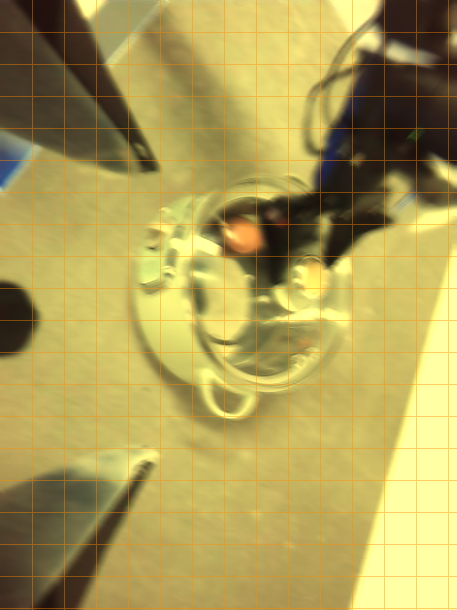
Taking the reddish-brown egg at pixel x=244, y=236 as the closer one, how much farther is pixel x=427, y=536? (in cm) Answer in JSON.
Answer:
{"answer_cm": 17.0}
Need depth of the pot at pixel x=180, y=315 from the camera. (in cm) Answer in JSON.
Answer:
{"answer_cm": 42.5}
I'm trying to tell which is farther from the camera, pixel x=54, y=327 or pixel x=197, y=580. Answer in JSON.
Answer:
{"answer": "pixel x=197, y=580"}
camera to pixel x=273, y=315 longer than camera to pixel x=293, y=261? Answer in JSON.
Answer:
{"answer": true}
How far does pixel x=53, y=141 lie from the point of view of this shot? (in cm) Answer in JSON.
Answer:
{"answer_cm": 10.7}
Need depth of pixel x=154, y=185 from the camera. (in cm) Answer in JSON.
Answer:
{"answer_cm": 55.5}
